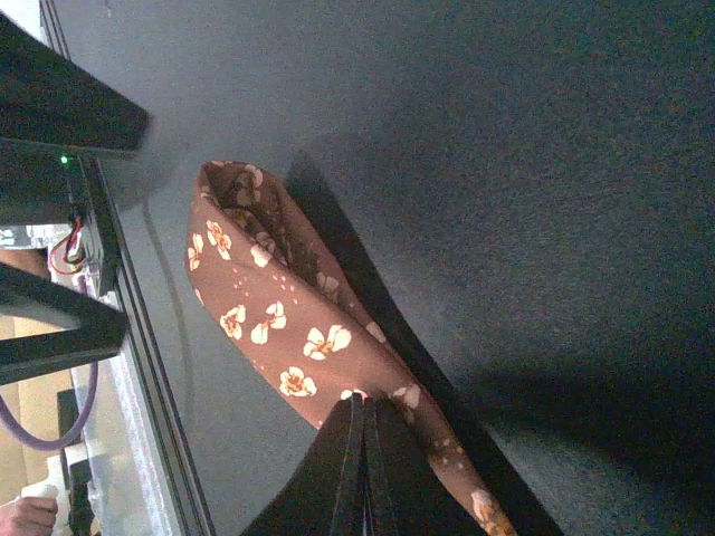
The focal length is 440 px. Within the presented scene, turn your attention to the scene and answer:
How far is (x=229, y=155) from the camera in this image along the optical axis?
0.500 ft

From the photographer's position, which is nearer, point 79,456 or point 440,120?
point 440,120

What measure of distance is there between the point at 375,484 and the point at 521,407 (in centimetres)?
2.8

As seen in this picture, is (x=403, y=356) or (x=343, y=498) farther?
(x=403, y=356)

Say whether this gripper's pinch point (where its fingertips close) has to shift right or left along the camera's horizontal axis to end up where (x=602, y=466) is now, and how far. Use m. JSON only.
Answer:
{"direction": "right", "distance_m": 0.034}

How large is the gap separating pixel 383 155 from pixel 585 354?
54 mm

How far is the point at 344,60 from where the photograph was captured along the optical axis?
0.325ft

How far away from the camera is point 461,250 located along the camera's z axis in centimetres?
8.0

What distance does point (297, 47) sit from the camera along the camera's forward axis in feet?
0.37

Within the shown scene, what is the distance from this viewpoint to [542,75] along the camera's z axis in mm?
65

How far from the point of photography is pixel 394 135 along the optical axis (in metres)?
0.09

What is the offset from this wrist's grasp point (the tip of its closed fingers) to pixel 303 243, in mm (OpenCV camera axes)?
(-15, -40, 13)

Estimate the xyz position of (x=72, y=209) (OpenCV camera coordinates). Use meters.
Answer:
(-0.224, -0.048, 0.345)

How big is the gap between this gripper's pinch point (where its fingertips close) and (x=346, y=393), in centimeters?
0.7

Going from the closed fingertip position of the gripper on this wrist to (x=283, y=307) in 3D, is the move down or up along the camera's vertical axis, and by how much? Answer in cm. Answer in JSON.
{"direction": "up", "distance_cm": 2.4}

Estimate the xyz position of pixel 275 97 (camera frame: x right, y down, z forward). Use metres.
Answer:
(-0.022, -0.049, 0.124)

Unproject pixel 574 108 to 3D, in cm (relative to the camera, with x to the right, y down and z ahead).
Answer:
(3.1, -2.3, 6.1)

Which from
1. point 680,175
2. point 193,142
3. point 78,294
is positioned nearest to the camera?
point 680,175

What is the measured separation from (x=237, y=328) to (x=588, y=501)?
3.23 inches

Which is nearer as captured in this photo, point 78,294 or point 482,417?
point 482,417

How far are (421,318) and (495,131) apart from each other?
0.126 feet

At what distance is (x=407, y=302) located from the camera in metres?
0.09

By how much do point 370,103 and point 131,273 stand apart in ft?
0.81

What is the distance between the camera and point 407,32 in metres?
0.08

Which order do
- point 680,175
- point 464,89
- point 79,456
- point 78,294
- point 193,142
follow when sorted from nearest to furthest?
1. point 680,175
2. point 464,89
3. point 78,294
4. point 193,142
5. point 79,456

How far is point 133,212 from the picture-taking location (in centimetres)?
27.0
